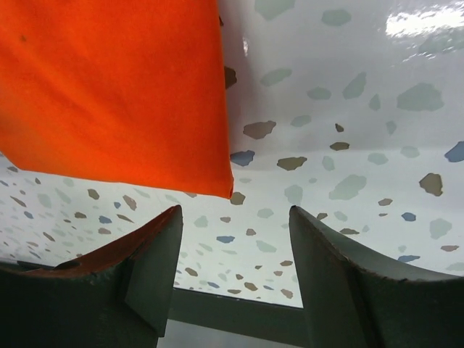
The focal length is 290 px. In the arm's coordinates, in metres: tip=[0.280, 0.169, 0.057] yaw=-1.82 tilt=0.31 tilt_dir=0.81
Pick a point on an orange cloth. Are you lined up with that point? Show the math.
Orange cloth: at (113, 93)
Going straight down, the gripper lands at: (256, 156)
Error right in the image ≈ -0.072 m
Error up in the image ≈ 0.048 m
Image right, in the arm's axes = (cos(yaw), sin(yaw)) = (cos(-1.82), sin(-1.82)) = (-0.247, -0.969)
Image up, in the arm's axes = (-sin(yaw), cos(yaw)) = (0.969, -0.247)
Move = error right · image right + error up · image up = -0.072 · (-0.247, -0.969) + 0.048 · (0.969, -0.247) = (0.064, 0.058) m
Target = tip + move = (0.280, 0.169) + (0.064, 0.058) = (0.344, 0.227) m
Distance to move = √(0.064² + 0.058²) = 0.086 m
Lined up (within 0.02 m)? 0.086 ≥ 0.02, so no
